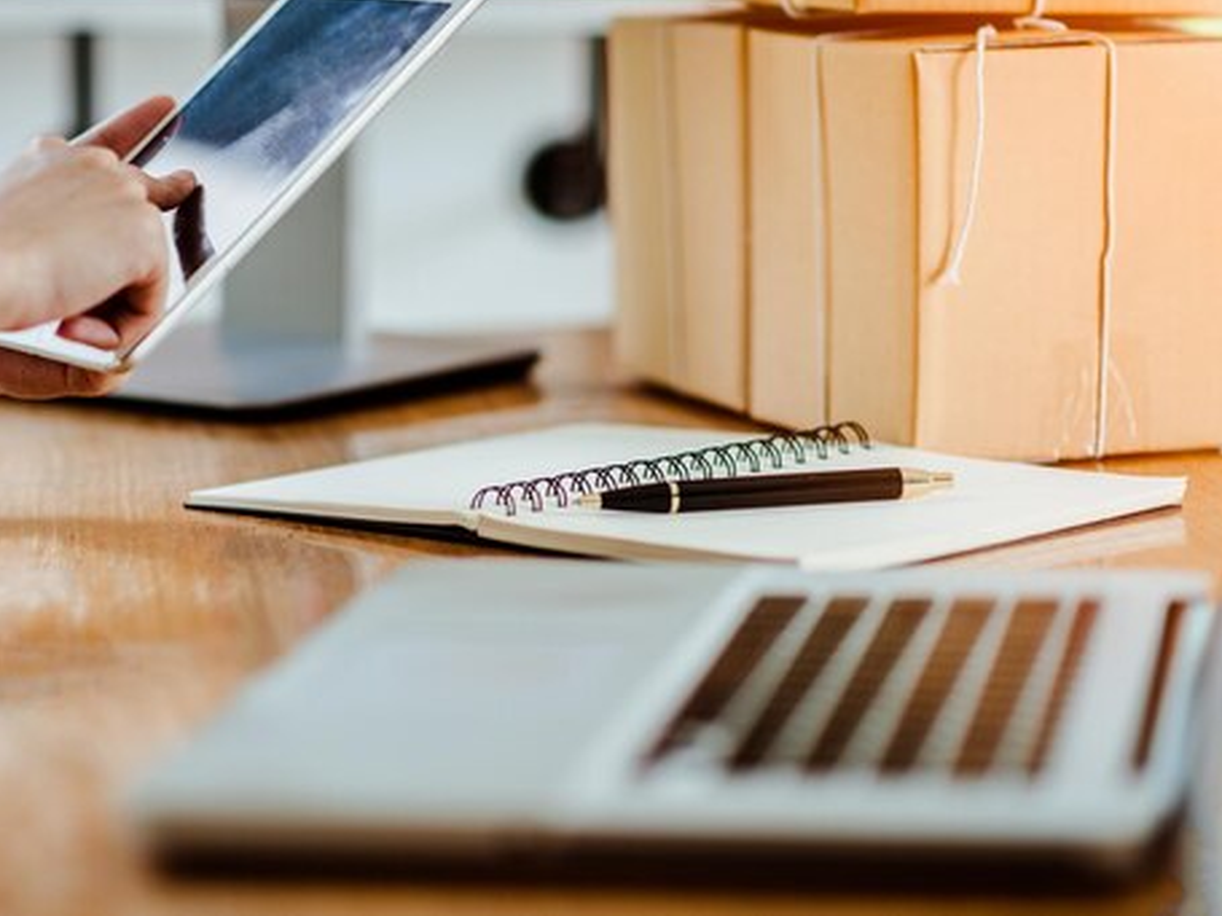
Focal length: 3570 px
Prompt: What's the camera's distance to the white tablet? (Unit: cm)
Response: 118.4 cm

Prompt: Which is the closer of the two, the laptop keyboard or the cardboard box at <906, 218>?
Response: the laptop keyboard

